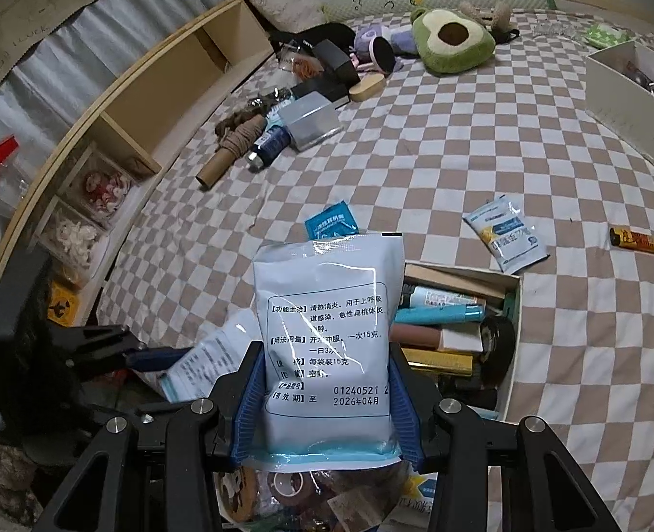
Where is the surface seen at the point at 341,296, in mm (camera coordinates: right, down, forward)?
(6, 12, 115)

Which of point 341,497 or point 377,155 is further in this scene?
point 377,155

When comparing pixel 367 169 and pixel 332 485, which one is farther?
pixel 367 169

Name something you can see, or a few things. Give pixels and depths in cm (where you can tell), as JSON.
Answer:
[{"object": "wooden shelf", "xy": [139, 100], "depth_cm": 77.1}, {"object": "white-and-blue packet", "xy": [508, 237], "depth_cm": 28.3}, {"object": "cardboard tube", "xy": [221, 162], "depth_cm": 57.5}, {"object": "clear box", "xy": [313, 122]}, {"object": "avocado plush", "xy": [454, 40], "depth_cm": 43.2}, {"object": "orange-wrapped stick", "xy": [635, 241]}]

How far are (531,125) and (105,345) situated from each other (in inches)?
23.78

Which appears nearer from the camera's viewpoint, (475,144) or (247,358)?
(247,358)

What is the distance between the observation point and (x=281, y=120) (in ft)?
1.753

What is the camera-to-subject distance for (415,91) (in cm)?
50.8

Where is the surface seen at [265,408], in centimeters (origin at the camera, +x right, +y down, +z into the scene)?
(-2.3, 5.4, 10.3)

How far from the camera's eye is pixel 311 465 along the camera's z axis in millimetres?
90

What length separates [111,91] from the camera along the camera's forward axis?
0.503m

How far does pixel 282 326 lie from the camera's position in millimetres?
115

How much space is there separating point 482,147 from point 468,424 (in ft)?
1.387

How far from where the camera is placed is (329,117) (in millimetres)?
512

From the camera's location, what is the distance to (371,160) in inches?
17.73

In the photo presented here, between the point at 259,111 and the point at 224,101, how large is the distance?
0.332 metres

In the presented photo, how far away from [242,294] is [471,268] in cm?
29.1

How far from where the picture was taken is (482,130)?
1.277 feet
